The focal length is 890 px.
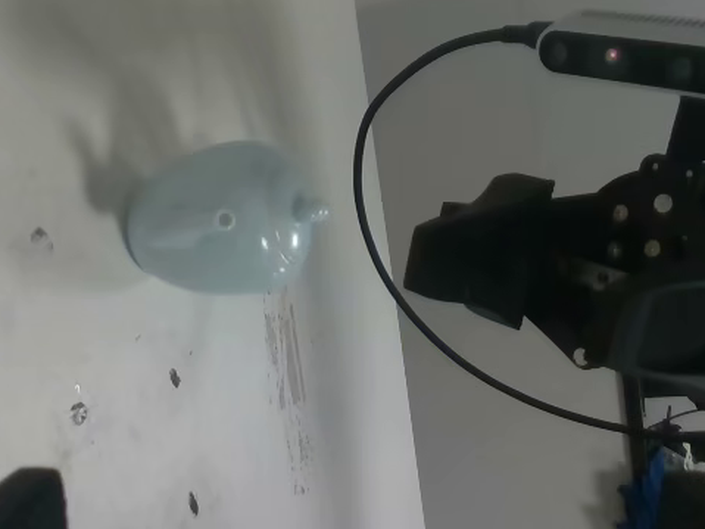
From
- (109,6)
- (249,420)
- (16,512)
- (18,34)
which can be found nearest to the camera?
(16,512)

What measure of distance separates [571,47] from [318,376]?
0.417 m

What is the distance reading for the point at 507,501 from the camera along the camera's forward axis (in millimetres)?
1040

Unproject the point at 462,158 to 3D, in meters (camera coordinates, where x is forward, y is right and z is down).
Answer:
(0.995, 0.123, -0.118)

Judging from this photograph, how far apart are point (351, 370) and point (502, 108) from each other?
0.372 meters

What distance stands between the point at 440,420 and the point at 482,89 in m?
0.385

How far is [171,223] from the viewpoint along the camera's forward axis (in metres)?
0.425

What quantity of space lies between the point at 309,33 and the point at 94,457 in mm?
466

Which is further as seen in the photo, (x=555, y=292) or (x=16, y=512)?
(x=555, y=292)

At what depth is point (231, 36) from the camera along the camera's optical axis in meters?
0.611

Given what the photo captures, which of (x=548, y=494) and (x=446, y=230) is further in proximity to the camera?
(x=548, y=494)

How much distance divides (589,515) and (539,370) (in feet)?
0.561

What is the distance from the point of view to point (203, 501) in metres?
0.499

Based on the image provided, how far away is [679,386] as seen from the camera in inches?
11.55

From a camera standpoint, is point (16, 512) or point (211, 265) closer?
point (16, 512)

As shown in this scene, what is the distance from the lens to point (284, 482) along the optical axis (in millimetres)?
605

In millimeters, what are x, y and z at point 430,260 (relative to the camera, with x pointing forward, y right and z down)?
(345, 30, -2)

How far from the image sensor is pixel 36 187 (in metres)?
0.391

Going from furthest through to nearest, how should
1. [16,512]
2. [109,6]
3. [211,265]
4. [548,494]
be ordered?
[548,494]
[109,6]
[211,265]
[16,512]

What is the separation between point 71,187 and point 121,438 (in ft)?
0.399

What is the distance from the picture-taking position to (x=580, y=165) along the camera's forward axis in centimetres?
95.4

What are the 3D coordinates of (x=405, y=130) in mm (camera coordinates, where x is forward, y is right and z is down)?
(1012, 60, -151)

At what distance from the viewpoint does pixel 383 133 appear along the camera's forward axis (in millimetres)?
1021
